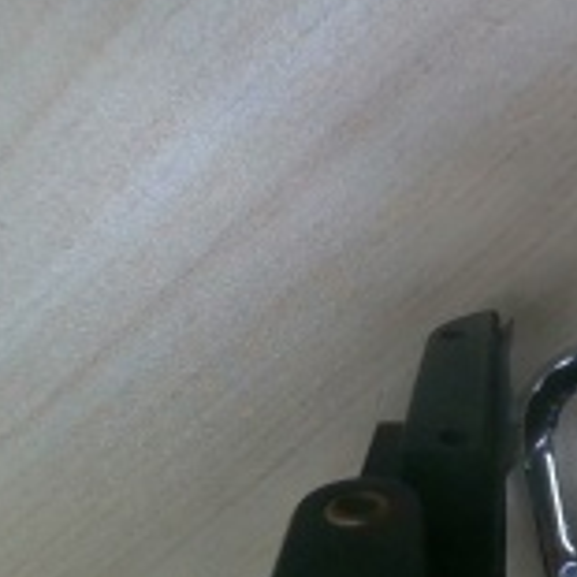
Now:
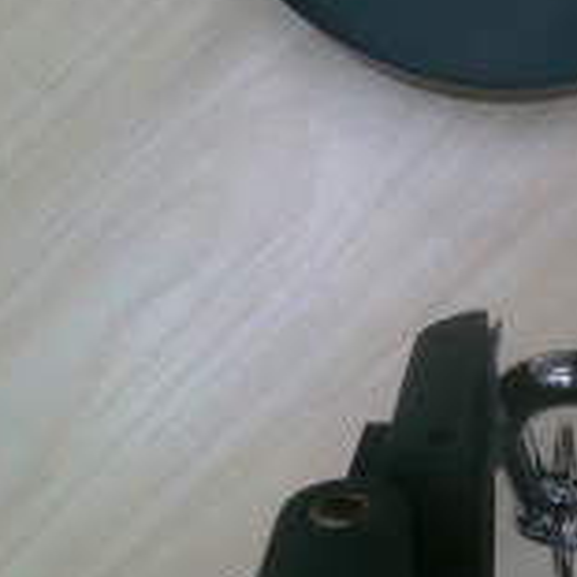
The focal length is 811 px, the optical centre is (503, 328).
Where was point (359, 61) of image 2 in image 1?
out of view
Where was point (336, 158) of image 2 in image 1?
out of view
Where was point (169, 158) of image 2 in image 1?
out of view
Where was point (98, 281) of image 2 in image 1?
out of view
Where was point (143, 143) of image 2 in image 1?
out of view
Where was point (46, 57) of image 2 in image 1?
out of view
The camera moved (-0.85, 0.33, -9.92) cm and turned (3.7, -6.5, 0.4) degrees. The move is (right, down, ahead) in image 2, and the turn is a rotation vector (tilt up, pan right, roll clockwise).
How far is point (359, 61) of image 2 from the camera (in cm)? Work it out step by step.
In image 1: out of view, so can't triangulate
Depth by eye ≈ 19.9 cm
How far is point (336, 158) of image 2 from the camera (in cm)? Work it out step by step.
In image 1: out of view, so can't triangulate
Depth by eye ≈ 20.7 cm
